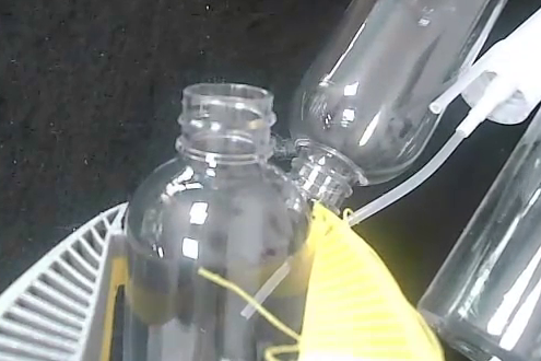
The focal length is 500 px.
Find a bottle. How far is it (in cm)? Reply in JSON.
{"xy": [216, 210], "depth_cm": 10.6}
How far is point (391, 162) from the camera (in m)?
0.142
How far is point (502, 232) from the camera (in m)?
0.142
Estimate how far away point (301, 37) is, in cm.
18.2
